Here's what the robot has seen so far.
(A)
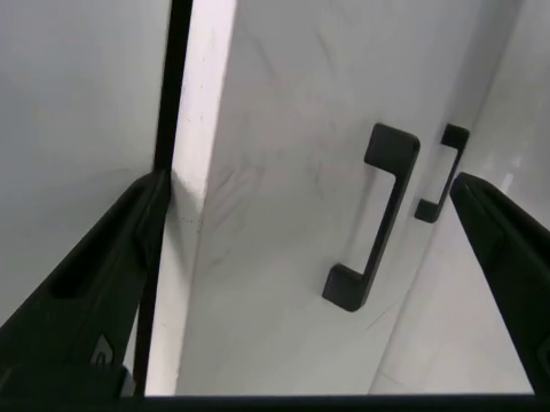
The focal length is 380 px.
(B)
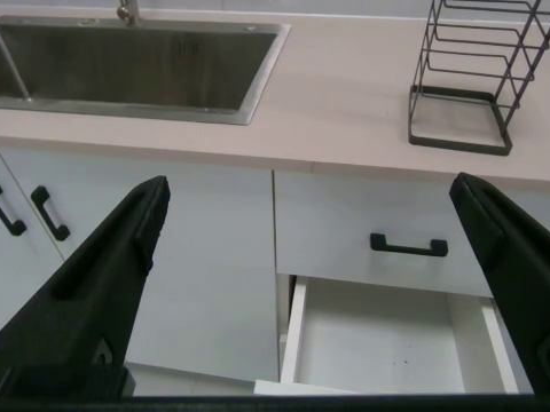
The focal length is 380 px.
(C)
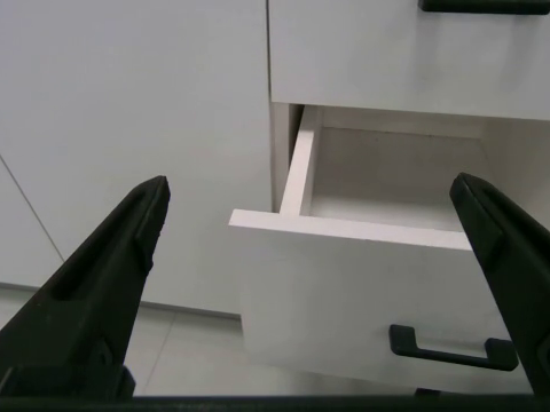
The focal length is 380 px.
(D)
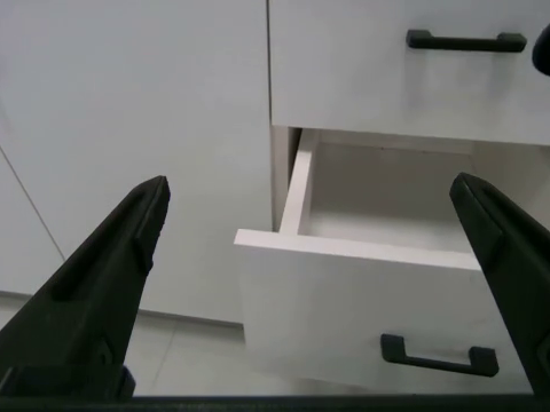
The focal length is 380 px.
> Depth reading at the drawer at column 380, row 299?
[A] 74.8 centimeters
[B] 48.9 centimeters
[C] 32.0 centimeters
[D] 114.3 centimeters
C
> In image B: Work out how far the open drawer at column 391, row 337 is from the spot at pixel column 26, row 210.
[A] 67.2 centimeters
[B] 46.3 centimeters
A
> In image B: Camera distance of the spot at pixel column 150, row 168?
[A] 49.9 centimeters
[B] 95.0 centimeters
A
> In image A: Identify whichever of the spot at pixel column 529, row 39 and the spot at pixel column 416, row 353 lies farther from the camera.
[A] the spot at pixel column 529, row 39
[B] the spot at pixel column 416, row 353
B
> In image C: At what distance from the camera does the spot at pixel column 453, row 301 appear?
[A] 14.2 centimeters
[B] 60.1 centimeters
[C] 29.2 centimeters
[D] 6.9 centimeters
C
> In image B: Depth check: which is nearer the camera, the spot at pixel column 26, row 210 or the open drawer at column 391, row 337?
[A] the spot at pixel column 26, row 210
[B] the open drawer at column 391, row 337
A
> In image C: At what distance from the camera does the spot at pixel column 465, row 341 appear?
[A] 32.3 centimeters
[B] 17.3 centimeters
A
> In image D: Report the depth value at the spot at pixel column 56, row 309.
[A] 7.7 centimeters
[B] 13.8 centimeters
A
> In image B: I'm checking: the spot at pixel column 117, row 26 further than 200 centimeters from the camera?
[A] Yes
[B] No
B
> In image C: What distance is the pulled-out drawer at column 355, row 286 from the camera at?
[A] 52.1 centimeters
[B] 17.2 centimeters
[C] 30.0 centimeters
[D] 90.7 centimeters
C
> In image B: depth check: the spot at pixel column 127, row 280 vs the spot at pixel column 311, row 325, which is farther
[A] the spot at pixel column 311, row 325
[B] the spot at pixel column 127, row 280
A
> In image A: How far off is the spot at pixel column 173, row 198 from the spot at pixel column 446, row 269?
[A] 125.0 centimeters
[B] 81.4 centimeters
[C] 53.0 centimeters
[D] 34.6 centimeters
C
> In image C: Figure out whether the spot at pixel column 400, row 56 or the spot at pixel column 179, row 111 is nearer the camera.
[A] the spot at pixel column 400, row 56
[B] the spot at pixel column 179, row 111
A
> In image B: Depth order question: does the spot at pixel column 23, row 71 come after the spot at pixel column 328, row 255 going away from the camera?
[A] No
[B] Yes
B
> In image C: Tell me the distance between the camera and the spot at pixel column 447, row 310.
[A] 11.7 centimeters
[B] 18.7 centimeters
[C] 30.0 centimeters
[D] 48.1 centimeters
C
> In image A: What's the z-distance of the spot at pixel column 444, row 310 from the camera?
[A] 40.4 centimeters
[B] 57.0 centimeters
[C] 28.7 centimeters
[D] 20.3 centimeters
B
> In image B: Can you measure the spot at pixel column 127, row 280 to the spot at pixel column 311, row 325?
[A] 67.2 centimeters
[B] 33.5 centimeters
A
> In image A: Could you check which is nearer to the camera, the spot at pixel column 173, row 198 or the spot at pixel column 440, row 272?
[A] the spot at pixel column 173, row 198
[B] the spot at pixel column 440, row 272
A
